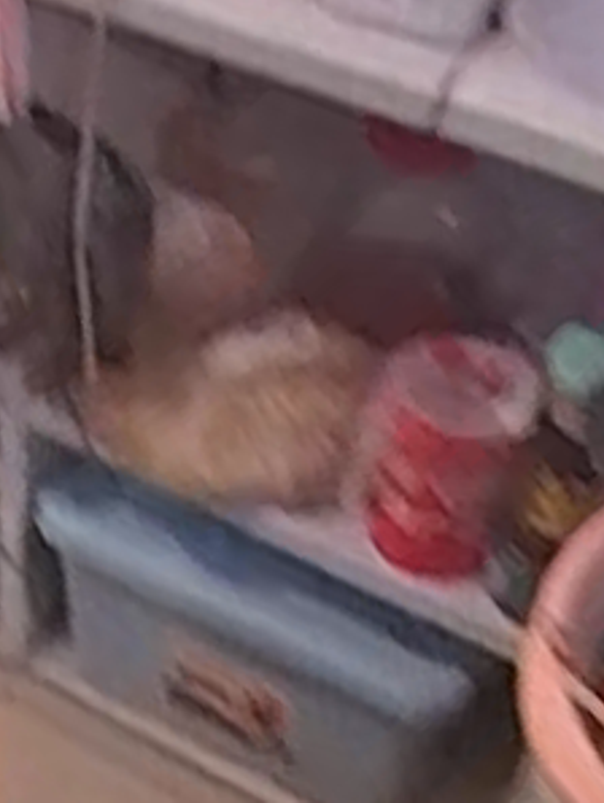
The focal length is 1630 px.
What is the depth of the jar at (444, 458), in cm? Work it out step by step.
Endpoints: (482, 337), (394, 568)
True size: about 19.4 cm
Size in the image = sqrt((482 - 394)^2 + (568 - 337)^2) = 247 px
Depth = focal length * true size / size in the image = 1630 * 19.4 / 247 = 128.0 cm
